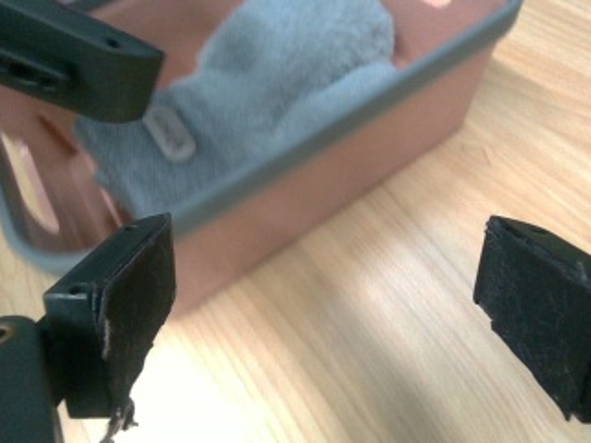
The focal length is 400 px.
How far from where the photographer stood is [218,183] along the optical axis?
0.15 m

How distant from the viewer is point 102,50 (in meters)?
0.09

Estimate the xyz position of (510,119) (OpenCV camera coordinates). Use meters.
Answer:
(0.142, -0.068, 0.267)

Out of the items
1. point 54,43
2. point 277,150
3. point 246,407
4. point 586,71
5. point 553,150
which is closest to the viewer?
point 54,43

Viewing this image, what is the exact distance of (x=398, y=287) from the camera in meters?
0.21

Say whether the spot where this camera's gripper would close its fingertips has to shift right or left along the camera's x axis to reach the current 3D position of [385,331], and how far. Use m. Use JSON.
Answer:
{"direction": "right", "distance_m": 0.039}

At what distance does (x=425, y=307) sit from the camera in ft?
0.68

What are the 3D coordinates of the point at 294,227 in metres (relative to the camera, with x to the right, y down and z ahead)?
(-0.001, 0.004, 0.222)

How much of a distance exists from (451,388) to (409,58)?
0.23 m

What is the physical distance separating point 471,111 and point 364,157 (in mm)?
113

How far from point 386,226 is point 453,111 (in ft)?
0.25

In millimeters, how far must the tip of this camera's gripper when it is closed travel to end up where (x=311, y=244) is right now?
122

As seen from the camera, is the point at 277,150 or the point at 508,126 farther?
the point at 508,126

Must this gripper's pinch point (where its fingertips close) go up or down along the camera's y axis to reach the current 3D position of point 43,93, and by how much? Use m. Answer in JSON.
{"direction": "up", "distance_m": 0.037}

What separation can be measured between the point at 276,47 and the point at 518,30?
0.679ft

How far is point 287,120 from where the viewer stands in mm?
220

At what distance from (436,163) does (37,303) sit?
0.26 metres

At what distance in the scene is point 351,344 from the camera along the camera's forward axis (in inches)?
7.99

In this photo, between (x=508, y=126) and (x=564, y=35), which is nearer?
(x=508, y=126)

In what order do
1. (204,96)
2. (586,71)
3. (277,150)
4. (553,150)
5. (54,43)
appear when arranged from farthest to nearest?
(586,71) > (553,150) > (204,96) > (277,150) > (54,43)

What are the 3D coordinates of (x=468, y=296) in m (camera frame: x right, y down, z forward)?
(0.089, 0.039, 0.209)

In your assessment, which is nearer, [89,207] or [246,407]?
[246,407]

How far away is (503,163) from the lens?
24.9cm

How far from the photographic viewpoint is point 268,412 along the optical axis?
190mm

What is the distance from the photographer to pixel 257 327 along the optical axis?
212 millimetres

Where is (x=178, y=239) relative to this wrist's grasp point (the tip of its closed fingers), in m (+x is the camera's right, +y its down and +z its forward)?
(-0.051, 0.000, 0.042)

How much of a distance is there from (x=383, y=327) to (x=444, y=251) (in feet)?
0.18
